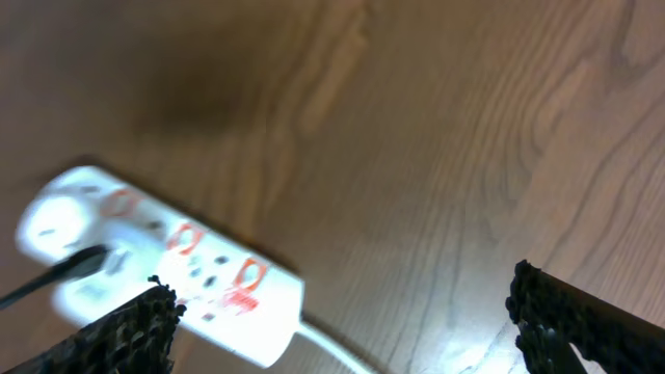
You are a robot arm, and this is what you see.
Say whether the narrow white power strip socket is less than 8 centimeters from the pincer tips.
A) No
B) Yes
A
